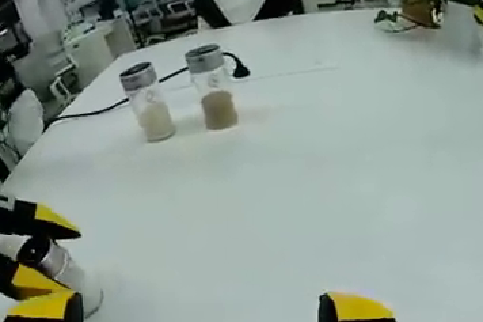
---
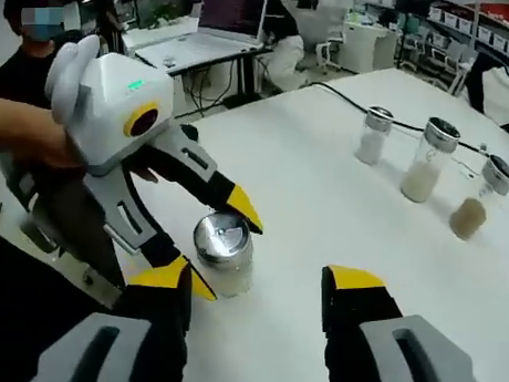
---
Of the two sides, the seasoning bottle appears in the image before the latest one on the left.
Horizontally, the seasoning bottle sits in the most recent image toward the right.
